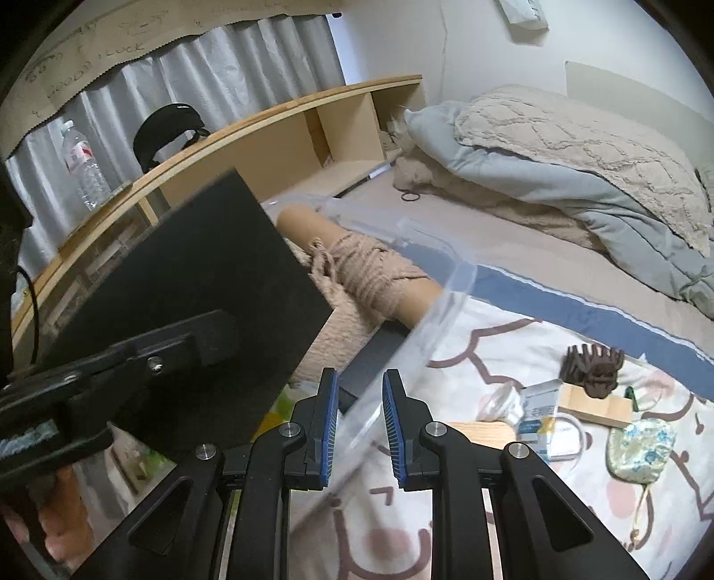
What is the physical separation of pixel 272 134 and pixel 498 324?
33.40 inches

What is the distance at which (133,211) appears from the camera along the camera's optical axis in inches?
16.36

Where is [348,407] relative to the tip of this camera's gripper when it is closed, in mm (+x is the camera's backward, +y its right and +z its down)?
(-69, -9, 38)

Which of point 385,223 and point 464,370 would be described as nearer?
point 385,223

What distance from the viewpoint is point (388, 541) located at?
0.206 metres

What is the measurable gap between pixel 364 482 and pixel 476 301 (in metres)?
0.276

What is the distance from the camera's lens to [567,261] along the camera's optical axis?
418 millimetres

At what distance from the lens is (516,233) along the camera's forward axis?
1.662ft

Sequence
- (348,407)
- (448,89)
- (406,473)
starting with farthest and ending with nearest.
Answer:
(448,89) > (348,407) > (406,473)

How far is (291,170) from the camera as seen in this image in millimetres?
848

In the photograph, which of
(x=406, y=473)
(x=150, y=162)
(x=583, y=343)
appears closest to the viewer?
(x=406, y=473)

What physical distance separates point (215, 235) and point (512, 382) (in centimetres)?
33.9

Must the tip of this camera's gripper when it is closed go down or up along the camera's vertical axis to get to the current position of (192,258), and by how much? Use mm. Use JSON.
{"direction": "up", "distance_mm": 56}

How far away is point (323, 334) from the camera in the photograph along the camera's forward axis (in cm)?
23.3

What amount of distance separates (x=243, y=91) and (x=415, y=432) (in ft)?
3.199

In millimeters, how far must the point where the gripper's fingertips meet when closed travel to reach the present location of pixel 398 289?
113

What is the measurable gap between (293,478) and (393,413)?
41 millimetres

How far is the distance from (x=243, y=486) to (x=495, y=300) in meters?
0.403

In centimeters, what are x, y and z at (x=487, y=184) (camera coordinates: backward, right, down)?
(-50.6, 27.6, -26.3)

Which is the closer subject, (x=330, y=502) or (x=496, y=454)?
(x=496, y=454)

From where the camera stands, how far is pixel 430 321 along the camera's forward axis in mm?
169

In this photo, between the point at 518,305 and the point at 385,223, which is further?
the point at 518,305

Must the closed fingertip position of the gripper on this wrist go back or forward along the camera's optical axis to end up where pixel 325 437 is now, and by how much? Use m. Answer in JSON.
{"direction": "back", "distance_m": 0.052}

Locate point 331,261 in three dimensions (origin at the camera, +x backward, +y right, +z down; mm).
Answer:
(-250, -25, -42)

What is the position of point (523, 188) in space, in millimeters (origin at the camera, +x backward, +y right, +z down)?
(-454, 335, -244)

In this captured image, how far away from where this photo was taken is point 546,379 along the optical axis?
27.7cm

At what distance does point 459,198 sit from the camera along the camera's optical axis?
608 millimetres
